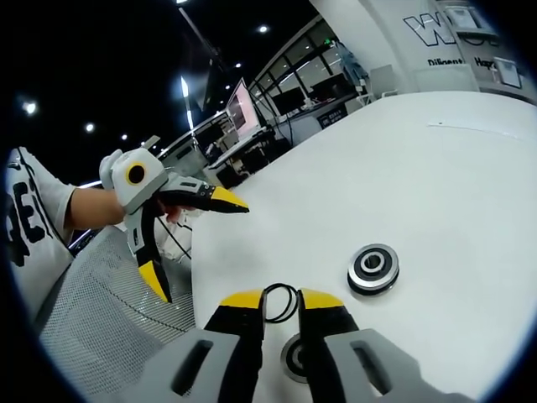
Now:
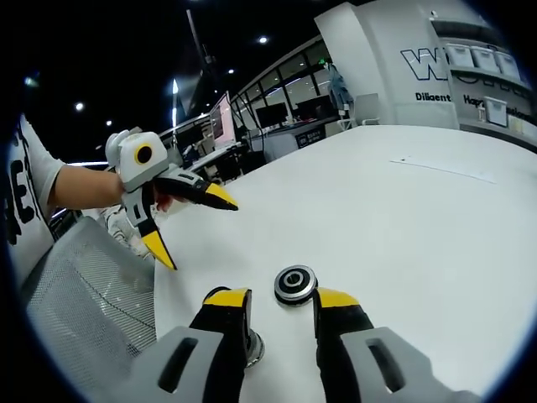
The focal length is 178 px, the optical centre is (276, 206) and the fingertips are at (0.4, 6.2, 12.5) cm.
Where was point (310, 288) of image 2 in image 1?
[393, 273]
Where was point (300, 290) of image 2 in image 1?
[382, 276]
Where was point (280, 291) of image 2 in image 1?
[357, 279]
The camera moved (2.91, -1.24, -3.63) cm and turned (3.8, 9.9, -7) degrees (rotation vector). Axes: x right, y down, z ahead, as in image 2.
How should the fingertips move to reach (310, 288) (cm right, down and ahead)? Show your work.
Same point in image 1: (393, 273)
Lens distortion: too large to triangulate
Estimated depth ≈ 15.1 cm
Right of the camera ≈ 3.2 cm
Down from the camera ≈ 7.6 cm
Offset = (right, down, depth) − fingertips = (3.2, 7.6, 15.1) − (0.4, 6.2, 12.5) = (2.8, 1.4, 2.6) cm
Would closing now pinch that exact spot? no
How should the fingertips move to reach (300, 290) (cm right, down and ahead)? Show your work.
Same point in image 1: (382, 276)
Lens distortion: too large to triangulate
Estimated depth ≈ 15.2 cm
Right of the camera ≈ 2.3 cm
Down from the camera ≈ 7.8 cm
Offset = (right, down, depth) − fingertips = (2.3, 7.8, 15.2) − (0.4, 6.2, 12.5) = (1.9, 1.6, 2.7) cm
Would closing now pinch that exact spot? no
